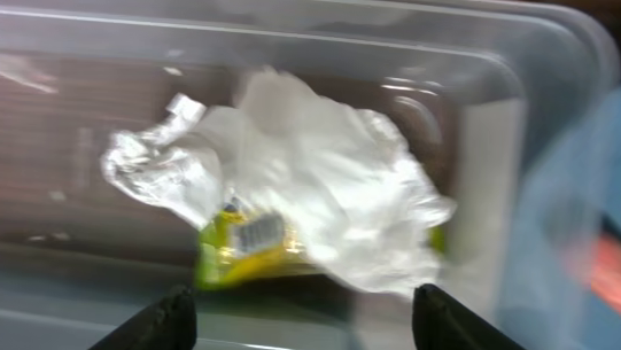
Query: Give me the range from the camera to point x=180, y=121. Give it in inches. Just the number.
Result: 6.3
Query: Give me the range from the camera to point x=363, y=22. Give it in inches. Just the number.
Result: 7.8
Query: Give me the range from the camera to point x=175, y=235. Give it in inches. Just the number.
Result: 8.3
Query: Give me the range from the camera to point x=5, y=265. Give it in inches. Just the number.
Result: 8.5
Query: Give me the range from the camera to point x=493, y=306. Give it in inches. Just the number.
Result: 8.1
